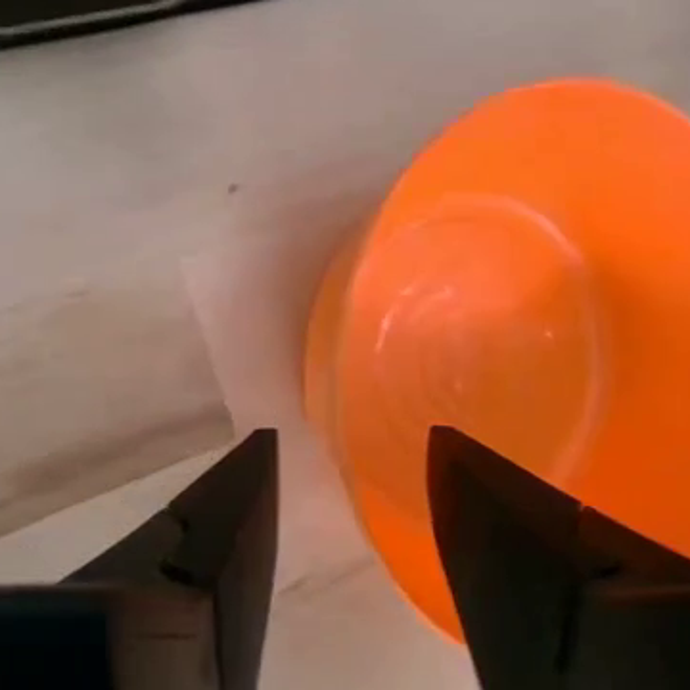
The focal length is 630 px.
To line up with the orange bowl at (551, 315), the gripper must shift right.
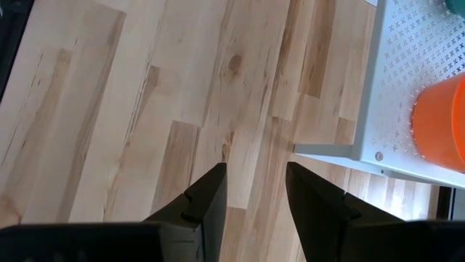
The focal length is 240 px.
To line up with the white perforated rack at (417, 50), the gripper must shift right.
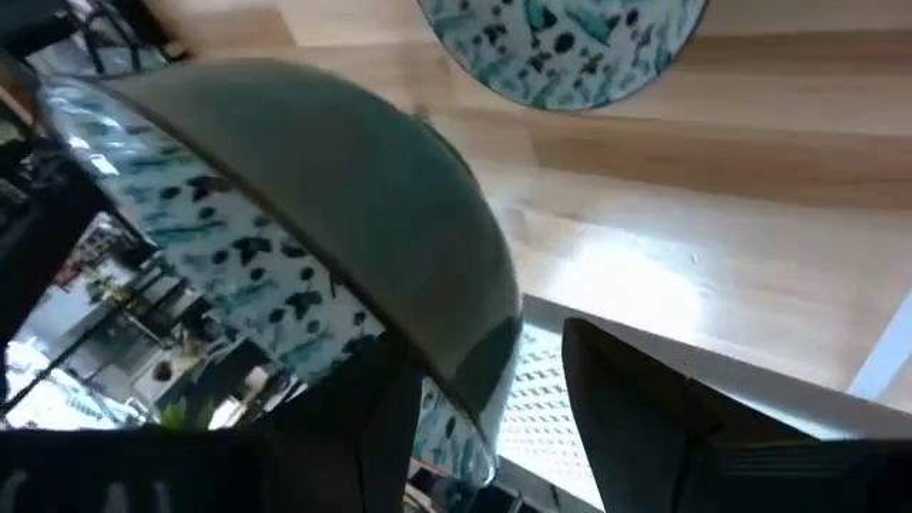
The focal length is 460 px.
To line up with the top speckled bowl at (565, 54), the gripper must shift right.
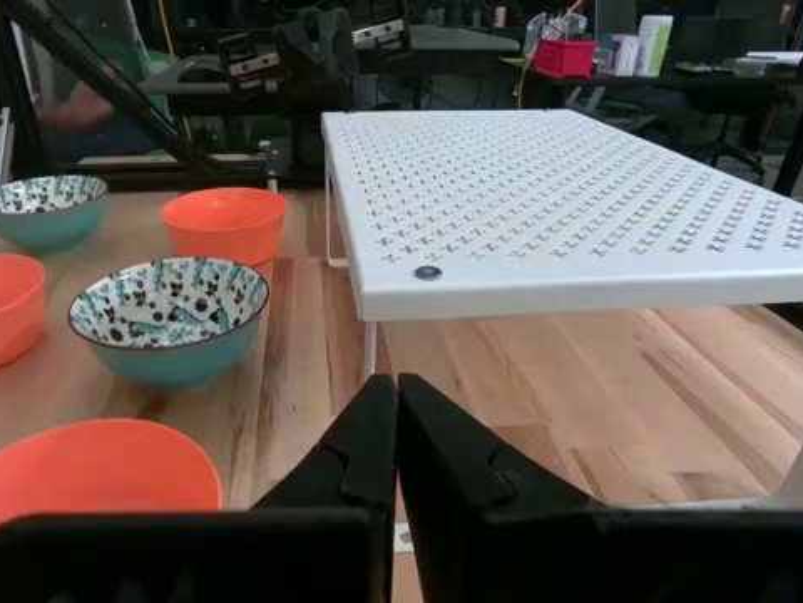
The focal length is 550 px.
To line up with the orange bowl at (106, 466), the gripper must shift left.
